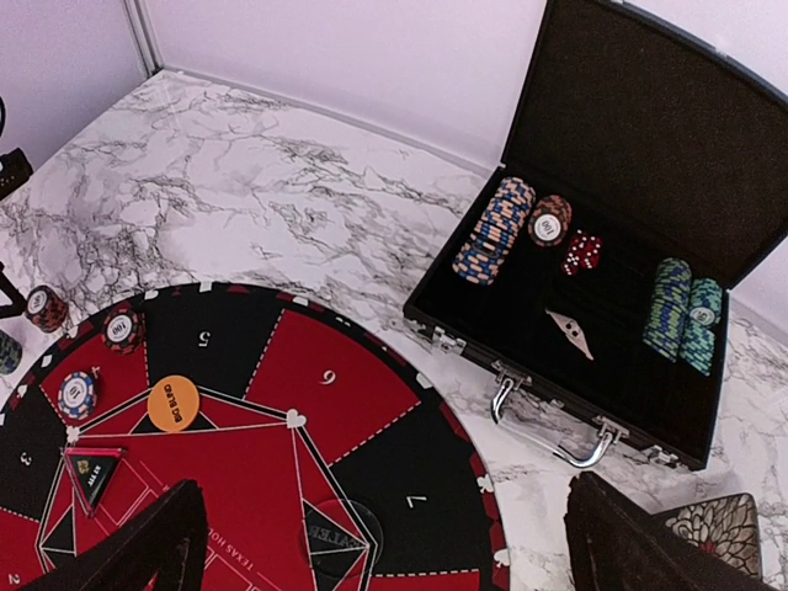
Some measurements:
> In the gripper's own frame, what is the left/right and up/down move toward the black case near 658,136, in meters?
right: 0.247 m and up: 0.079 m
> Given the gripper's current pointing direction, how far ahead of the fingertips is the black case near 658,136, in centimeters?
approximately 27.6 cm
